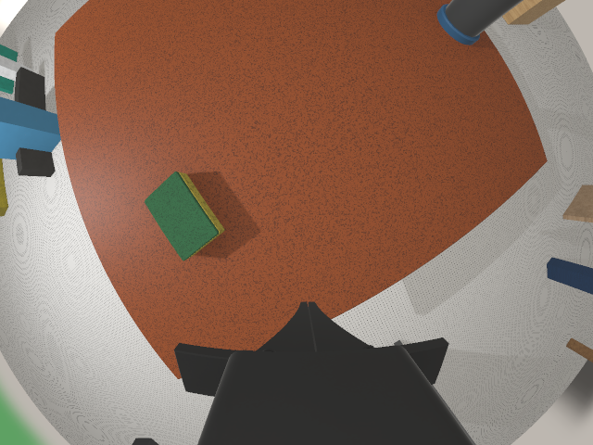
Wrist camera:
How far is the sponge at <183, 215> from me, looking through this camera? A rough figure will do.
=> 0.26 meters
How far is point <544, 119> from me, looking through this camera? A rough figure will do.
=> 0.92 meters
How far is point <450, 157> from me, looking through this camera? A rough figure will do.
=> 0.29 meters
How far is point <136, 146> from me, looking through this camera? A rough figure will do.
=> 0.28 meters
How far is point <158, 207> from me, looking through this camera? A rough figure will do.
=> 0.26 meters
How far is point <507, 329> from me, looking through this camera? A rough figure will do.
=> 1.05 meters
